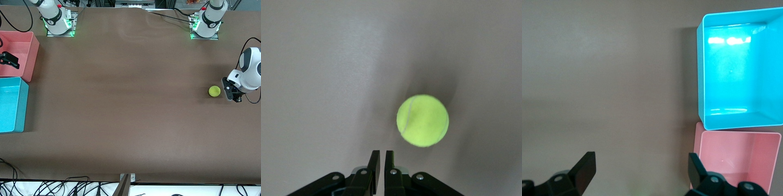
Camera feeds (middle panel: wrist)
[request] What gripper opening do I need for the ball at (422,120)? Reply in plain English.
[reply] About 5.6 cm.
[request] I'd like the distance from the camera to the ball at (422,120). Reply in plain English.
[reply] Somewhere near 15.8 cm.
